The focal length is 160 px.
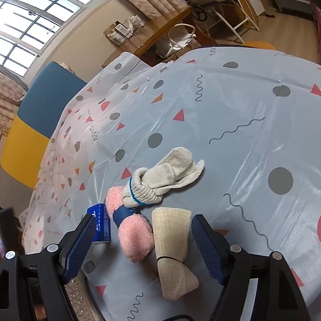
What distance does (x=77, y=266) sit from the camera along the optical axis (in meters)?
0.065

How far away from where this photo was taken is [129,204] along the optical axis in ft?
0.700

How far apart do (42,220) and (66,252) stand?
66.7 centimetres

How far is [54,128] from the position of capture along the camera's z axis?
0.736m

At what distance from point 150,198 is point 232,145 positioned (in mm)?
130

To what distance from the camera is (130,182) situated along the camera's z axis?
0.217 metres

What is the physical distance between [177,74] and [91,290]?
1.647 feet

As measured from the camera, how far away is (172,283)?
0.392 ft

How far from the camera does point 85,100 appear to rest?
1.931 feet

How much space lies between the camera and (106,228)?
25.7cm

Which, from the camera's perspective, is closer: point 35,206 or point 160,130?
point 160,130

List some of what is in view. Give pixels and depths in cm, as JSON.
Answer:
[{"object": "tissue pack", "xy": [100, 221], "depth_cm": 25.6}, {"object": "white sock", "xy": [162, 178], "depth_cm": 19.8}, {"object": "pink roll", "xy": [134, 232], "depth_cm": 19.0}, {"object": "tied beige roll", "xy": [173, 245], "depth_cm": 15.1}]

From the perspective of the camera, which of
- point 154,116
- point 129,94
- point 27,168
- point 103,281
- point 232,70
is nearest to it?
point 103,281

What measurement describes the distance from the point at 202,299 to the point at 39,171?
3.407ft

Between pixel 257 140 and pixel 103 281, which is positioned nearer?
pixel 257 140

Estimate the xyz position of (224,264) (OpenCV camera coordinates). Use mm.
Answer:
(34, 51, 63)

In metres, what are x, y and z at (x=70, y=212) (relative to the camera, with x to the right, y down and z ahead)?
(-0.251, 0.145, 0.376)

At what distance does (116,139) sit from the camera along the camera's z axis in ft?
1.191
